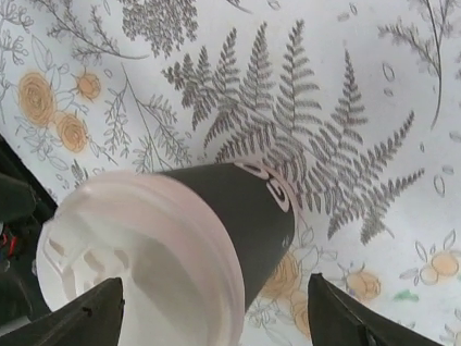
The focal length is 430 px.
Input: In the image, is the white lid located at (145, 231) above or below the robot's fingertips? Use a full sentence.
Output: The white lid located at (145, 231) appears above the robot's fingertips in the image.
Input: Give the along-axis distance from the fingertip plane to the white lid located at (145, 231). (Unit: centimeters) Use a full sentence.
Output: The white lid located at (145, 231) lies ahead of the gripper tips, along the gripper axis, by 1.1cm.
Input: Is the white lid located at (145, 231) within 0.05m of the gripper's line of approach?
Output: yes
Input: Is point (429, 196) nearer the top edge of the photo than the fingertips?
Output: Yes.
